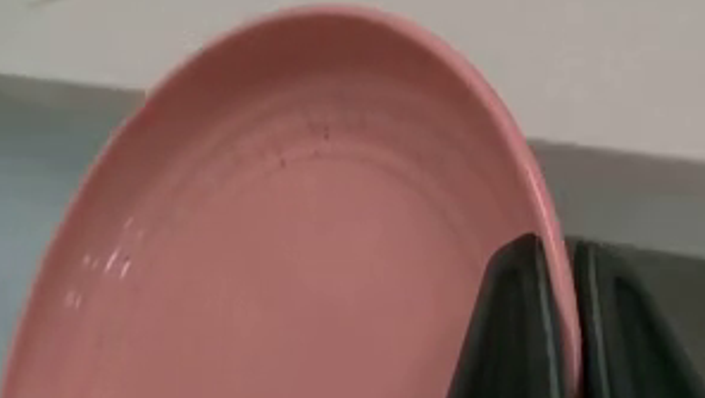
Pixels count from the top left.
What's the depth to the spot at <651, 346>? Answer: 9.3cm
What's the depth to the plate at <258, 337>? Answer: 17.9cm
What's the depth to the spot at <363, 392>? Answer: 15.3cm
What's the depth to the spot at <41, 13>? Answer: 51.7cm
